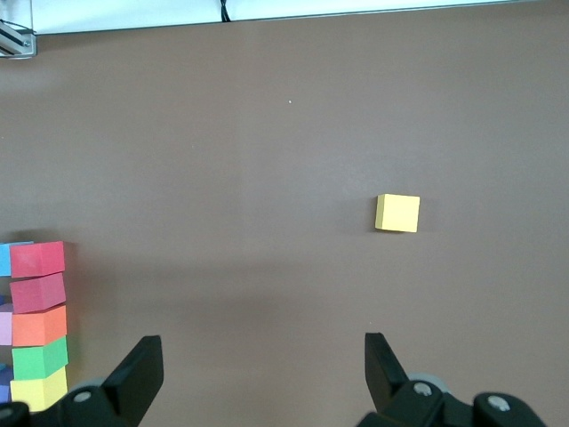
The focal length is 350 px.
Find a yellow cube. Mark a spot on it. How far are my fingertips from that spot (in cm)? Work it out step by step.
Where the fingertips would meet: at (264, 340), depth ~ 16.4 cm
Yellow cube: at (397, 211), depth ~ 59.8 cm
Ahead = object depth - fingertip depth = 59.8 - 16.4 = 43.4 cm
Right of the fingertips ~ 20.4 cm
Down from the fingertips ~ -6.6 cm
Total distance = sqrt(ahead**2 + right**2 + down**2) = sqrt(43.4**2 + 20.4**2 + (-6.6)**2) = 48.4 cm
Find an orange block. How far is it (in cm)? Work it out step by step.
Pixel: (38, 328)
Opposite edges: (36, 312), (43, 346)
Size in pixels = sqrt((43 - 36)**2 + (346 - 312)**2) = 35 px
Physical size ~ 6.4 cm
Distance = focal length * physical size / size in pixels = 350 * 6.4 / 35 = 64.0 cm
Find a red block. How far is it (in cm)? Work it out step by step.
Pixel: (34, 260)
Opposite edges: (35, 244), (39, 276)
Size in pixels = sqrt((39 - 35)**2 + (276 - 244)**2) = 32 px
Physical size ~ 5.9 cm
Distance = focal length * physical size / size in pixels = 350 * 5.9 / 32 = 64.5 cm
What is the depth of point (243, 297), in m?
0.673
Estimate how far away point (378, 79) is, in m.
0.652
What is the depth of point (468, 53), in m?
0.642
